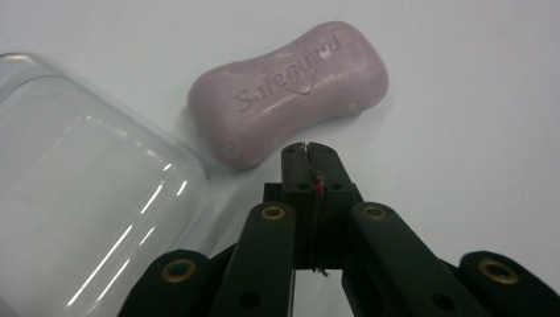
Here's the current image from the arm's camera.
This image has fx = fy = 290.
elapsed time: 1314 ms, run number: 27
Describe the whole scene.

A pinkish-purple bar of soap lies on a plain white surface, with a clear plastic container or lid partly in view on the left. Dark gripper jaws reach in from the bottom, with their tips close to the soap.

Work out how far point (305, 235) is from the camera's viewpoint.

8.1 centimeters.

Figure out whether point (315, 296) or point (404, 159) is nearer the camera.

Point (315, 296).

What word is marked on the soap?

Safeguard

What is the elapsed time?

1314 ms

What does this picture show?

It shows a dark gripper in front of a mauve soap bar on a white surface, with a clear plastic item to the left.

distance from camera to the point at (85, 192)?

13.6 centimeters.

Which is at less depth: point (116, 124) or the soap bar at (288, 93)?

The soap bar at (288, 93).

